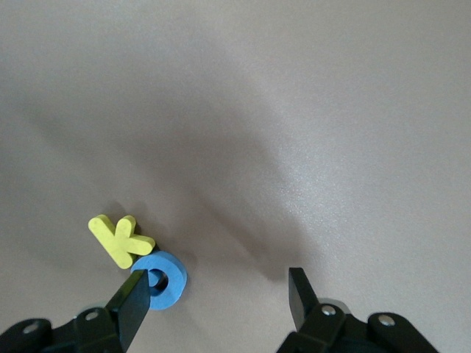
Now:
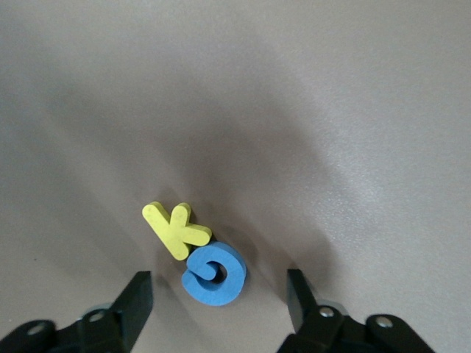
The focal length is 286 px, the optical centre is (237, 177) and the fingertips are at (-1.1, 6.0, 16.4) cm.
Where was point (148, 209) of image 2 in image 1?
[94, 222]
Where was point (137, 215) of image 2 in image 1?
[84, 227]
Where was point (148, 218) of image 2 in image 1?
[94, 230]
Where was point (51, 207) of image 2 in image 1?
out of view
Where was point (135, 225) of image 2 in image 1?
[82, 236]
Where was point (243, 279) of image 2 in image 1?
[183, 284]
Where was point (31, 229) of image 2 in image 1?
out of view
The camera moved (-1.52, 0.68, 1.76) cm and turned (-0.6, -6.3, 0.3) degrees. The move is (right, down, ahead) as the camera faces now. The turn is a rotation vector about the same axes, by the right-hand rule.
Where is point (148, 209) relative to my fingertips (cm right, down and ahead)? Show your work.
Same point in image 1: (94, 222)
Lens distortion: small, but the point shifts too little to triangulate reliably
Depth ≈ 14.4 cm
Right of the camera = (x - centre x) · depth / focal length = (148 - 237) · 14.4 / 286 = -4.5 cm
Down from the camera = (y - centre y) · depth / focal length = (209 - 177) · 14.4 / 286 = 1.6 cm
Offset = (right, down, depth) - fingertips = (-4.5, 1.6, 14.4) - (-1.1, 6.0, 16.4) = (-3.4, -4.4, -2.0) cm
Between the fingers? no
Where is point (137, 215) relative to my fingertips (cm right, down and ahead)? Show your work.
Same point in image 1: (84, 227)
Lens distortion: small, but the point shifts too little to triangulate reliably
Depth ≈ 15.2 cm
Right of the camera = (x - centre x) · depth / focal length = (137 - 237) · 15.2 / 286 = -5.3 cm
Down from the camera = (y - centre y) · depth / focal length = (215 - 177) · 15.2 / 286 = 2.0 cm
Offset = (right, down, depth) - fingertips = (-5.3, 2.0, 15.2) - (-1.1, 6.0, 16.4) = (-4.2, -4.0, -1.2) cm
Between the fingers? no
